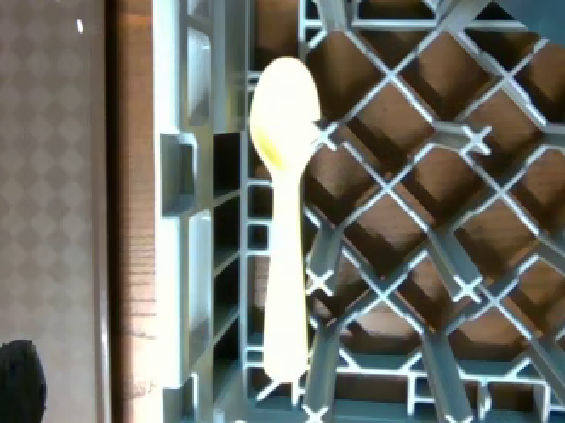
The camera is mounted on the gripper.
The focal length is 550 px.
gripper has to go left to reach the spoon seen at (285, 111)? -> Yep.
